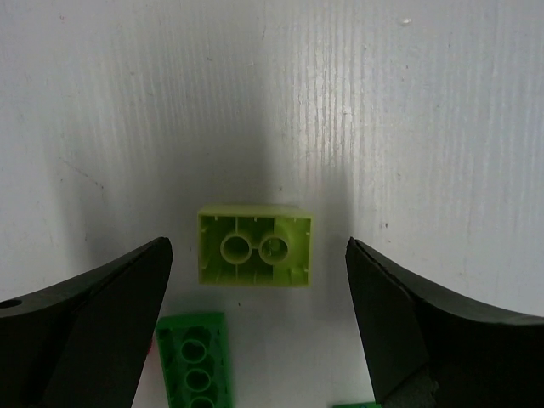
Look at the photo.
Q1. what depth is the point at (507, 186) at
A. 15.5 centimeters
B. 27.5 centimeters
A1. A. 15.5 centimeters

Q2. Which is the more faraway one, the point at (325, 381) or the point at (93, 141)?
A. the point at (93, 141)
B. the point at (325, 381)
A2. B. the point at (325, 381)

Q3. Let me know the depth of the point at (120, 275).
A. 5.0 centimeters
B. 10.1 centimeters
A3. B. 10.1 centimeters

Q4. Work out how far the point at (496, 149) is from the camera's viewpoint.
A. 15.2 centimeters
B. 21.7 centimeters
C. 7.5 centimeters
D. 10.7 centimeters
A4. A. 15.2 centimeters

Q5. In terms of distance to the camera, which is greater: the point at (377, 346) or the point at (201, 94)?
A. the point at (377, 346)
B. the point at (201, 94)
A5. B. the point at (201, 94)

